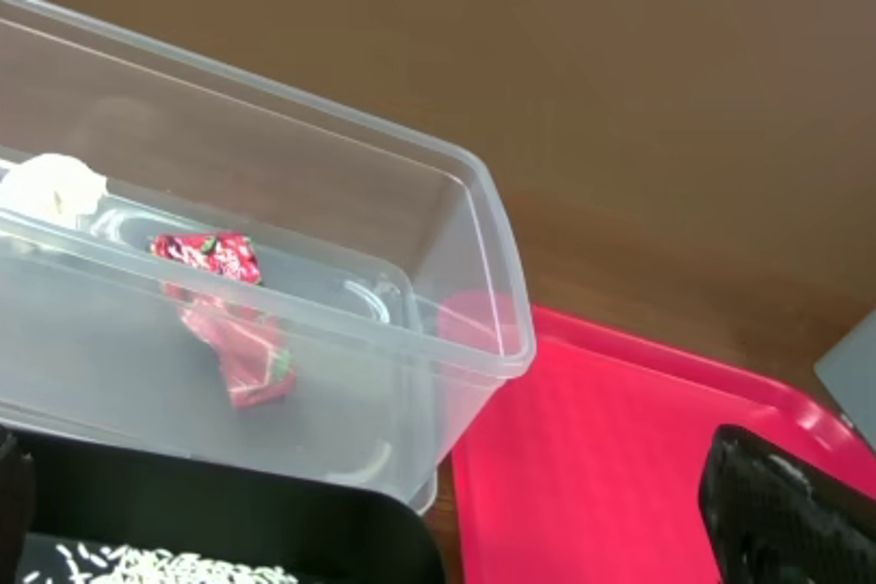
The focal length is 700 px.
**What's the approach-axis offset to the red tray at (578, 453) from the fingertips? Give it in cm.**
20.9 cm.

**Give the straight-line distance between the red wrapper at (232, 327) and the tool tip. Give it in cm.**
15.0 cm.

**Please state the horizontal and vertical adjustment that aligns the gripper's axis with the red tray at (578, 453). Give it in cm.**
Right by 11.3 cm, down by 20.7 cm.

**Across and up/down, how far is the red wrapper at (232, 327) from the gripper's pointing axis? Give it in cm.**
Left by 4.5 cm, down by 6.7 cm.

